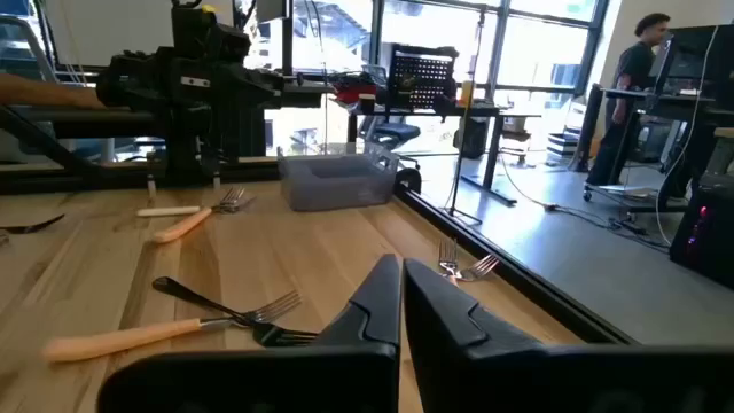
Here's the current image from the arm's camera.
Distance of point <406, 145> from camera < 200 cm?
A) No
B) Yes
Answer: A
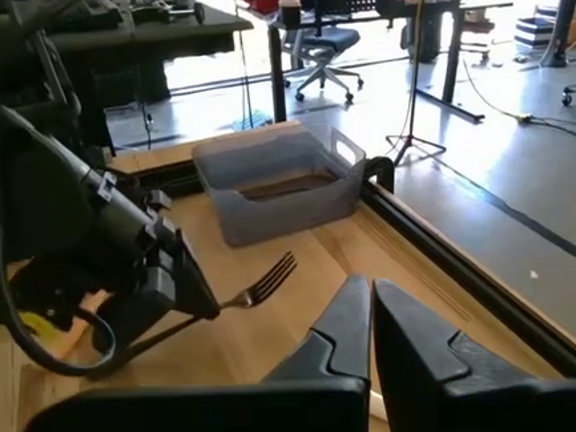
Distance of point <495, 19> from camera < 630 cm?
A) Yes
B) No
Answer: A
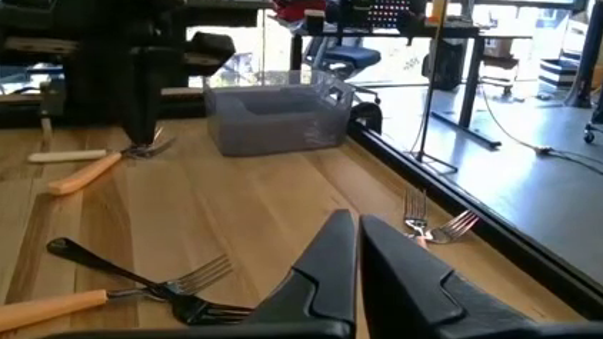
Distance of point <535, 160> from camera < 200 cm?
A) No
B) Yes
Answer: A
